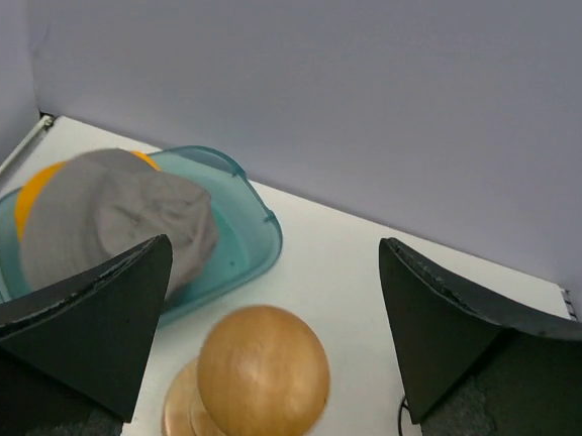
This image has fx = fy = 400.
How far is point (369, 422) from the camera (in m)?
0.570
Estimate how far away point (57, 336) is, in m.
0.076
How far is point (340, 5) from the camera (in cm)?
50.1
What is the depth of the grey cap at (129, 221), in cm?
45.1
